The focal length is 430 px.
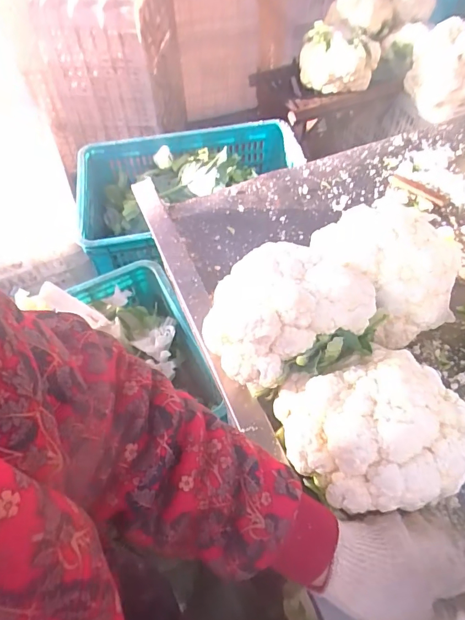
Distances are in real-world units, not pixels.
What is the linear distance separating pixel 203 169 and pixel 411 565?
907mm

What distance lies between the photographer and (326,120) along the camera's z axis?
1.24 metres

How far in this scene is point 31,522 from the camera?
0.16 m

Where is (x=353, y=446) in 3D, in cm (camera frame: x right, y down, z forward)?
(10.4, 11.7, 36.7)

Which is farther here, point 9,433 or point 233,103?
point 233,103

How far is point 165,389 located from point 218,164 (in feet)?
2.65

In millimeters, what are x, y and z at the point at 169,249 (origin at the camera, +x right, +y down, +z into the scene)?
(-88, -85, 604)

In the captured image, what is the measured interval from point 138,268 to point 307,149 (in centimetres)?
74.6

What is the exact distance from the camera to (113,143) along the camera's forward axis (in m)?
1.08

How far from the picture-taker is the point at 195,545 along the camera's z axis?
31.2 centimetres

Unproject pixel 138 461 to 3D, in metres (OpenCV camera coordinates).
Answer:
(-0.064, 0.103, 0.291)

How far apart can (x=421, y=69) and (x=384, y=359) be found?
1.05m

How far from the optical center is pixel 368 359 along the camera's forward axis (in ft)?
1.40

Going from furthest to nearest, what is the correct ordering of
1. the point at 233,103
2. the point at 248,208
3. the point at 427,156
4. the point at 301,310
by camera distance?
the point at 233,103 > the point at 427,156 > the point at 248,208 > the point at 301,310

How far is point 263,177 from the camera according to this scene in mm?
801

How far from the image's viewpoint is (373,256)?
50.1 cm

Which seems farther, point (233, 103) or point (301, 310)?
point (233, 103)

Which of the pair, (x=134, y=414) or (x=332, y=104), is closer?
(x=134, y=414)

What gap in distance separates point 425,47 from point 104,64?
2.783 ft

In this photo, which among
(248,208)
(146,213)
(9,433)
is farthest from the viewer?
(248,208)

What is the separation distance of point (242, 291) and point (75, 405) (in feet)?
0.79

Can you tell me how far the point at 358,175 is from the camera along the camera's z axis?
2.618 ft

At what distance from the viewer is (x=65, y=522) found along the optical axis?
173 mm
